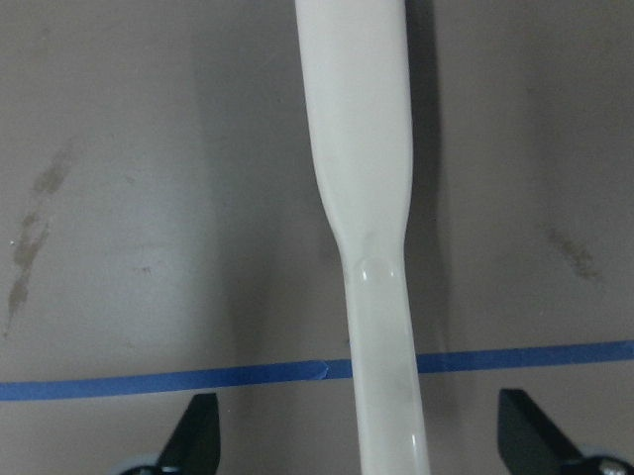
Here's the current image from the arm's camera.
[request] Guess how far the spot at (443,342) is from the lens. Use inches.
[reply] 9.1 in
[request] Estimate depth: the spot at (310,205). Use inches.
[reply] 8.9 in
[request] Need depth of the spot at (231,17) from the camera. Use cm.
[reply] 21.8 cm
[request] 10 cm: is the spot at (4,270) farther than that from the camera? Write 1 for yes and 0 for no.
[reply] 1
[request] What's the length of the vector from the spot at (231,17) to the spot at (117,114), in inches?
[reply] 2.9 in
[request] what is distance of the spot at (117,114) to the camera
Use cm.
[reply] 22.7 cm
